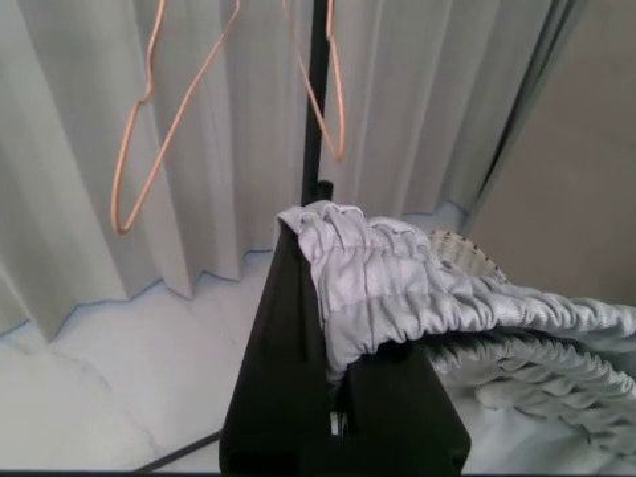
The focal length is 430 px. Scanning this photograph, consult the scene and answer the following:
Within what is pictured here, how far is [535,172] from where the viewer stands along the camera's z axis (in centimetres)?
137.8

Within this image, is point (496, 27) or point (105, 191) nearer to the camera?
point (105, 191)

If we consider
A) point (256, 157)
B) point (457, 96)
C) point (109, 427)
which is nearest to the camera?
point (109, 427)

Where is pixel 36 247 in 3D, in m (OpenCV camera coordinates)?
(-0.751, 0.023, 1.072)

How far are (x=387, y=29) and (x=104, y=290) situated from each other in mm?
1111

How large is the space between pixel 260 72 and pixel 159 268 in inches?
26.67

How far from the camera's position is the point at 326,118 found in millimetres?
1270

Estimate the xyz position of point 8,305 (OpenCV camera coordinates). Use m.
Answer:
(-0.884, 0.192, 1.139)

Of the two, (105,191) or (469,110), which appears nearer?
(105,191)

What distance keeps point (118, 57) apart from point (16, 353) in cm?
88.5

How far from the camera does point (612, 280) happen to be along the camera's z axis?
1261mm

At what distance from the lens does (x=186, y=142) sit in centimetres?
107.3

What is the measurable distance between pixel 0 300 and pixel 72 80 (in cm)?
67.3

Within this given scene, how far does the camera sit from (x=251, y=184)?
1.271 metres

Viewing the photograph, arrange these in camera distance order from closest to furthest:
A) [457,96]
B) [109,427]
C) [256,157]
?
1. [109,427]
2. [256,157]
3. [457,96]

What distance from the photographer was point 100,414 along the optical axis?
105.3 centimetres

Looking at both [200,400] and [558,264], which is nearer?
[200,400]

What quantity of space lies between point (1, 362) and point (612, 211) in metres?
1.740

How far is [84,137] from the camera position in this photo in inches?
37.92

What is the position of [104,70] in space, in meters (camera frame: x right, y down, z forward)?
(-0.470, -0.369, 0.897)

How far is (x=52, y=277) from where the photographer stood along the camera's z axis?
1147mm

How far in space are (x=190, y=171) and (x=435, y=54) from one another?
0.758 metres

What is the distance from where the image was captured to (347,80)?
120.1cm
